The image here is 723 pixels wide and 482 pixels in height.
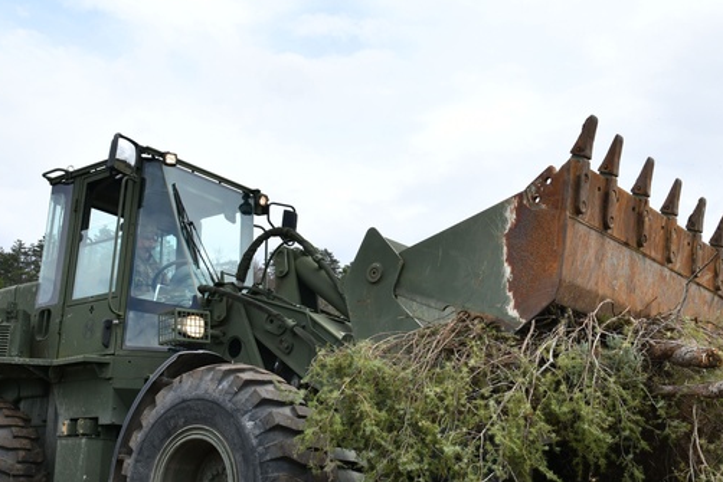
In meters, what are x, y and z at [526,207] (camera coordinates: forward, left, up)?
(4.59, -0.75, 0.15)

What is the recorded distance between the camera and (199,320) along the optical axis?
6.60 m

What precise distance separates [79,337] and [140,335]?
63cm

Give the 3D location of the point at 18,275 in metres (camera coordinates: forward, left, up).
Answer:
(50.80, 17.81, -1.80)

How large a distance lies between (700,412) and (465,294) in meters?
1.17

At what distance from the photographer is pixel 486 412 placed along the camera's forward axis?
12.7 ft

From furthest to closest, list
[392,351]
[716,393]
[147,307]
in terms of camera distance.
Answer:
[147,307] → [392,351] → [716,393]

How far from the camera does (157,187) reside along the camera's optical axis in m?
7.15

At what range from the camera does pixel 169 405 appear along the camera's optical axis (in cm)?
564

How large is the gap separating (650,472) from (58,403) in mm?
4707

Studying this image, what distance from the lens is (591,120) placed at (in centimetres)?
465

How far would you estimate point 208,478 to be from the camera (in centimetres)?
569

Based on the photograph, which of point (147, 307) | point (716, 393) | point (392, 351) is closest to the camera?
point (716, 393)

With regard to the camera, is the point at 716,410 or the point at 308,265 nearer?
the point at 716,410

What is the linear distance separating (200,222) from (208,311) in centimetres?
77

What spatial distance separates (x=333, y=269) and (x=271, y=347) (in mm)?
858

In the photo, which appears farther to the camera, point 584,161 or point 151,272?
point 151,272

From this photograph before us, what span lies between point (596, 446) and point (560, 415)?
0.19 meters

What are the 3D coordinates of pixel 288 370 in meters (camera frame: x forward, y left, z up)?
(6.51, 0.48, -0.85)

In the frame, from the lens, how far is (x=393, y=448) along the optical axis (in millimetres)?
3995

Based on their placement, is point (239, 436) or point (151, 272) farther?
point (151, 272)

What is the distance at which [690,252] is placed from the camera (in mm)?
5519

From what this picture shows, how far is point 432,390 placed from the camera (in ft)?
13.1
